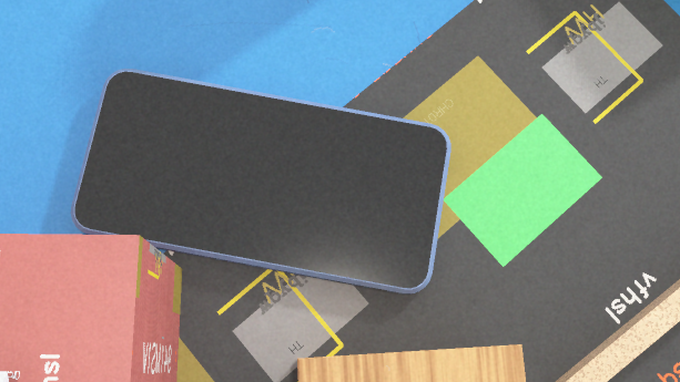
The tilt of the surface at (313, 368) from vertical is 90°.
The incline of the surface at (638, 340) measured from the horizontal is 0°.
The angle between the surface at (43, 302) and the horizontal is 0°.
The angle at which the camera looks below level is 79°.
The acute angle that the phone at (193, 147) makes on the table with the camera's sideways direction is 10°.
